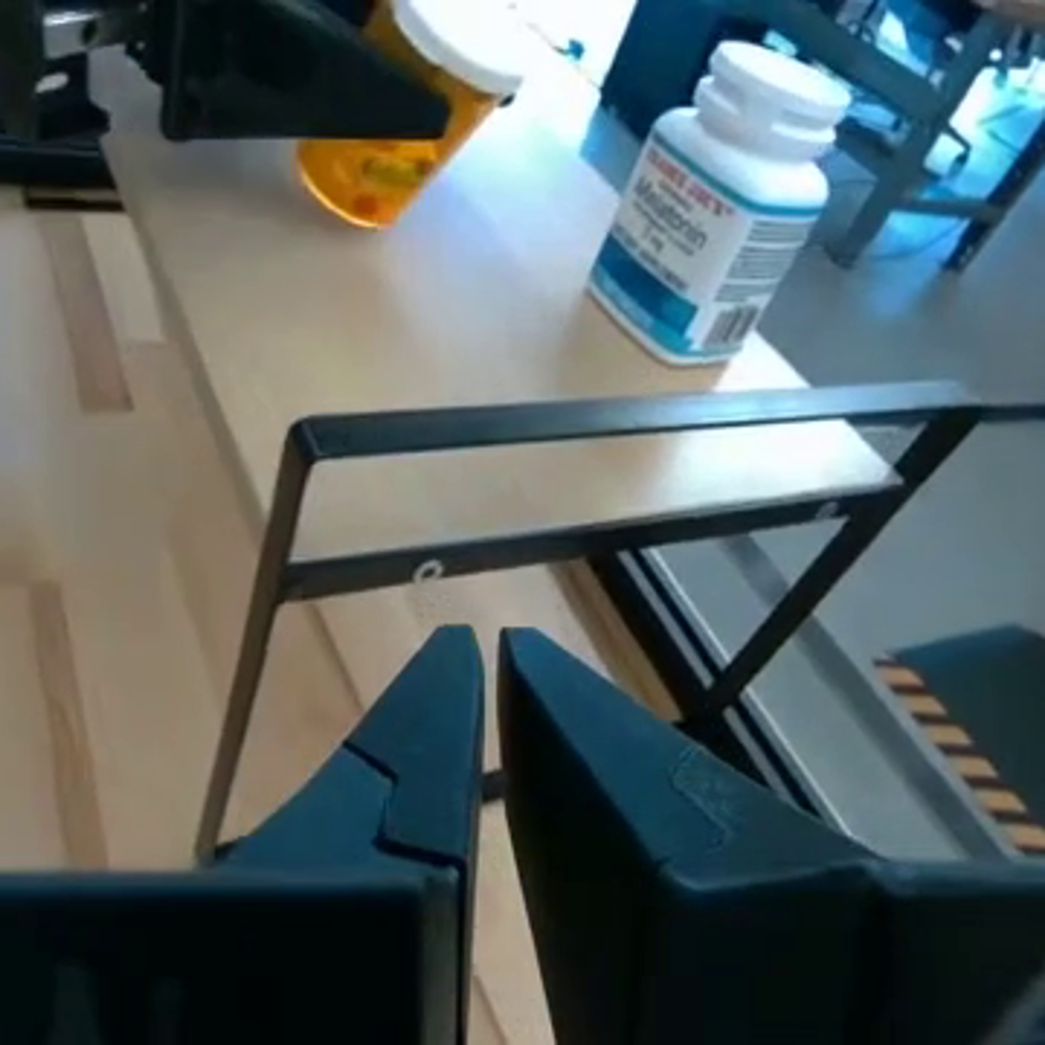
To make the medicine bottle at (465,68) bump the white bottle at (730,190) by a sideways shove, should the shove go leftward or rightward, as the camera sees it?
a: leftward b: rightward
b
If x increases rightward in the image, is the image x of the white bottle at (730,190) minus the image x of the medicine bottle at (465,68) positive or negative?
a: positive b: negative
a
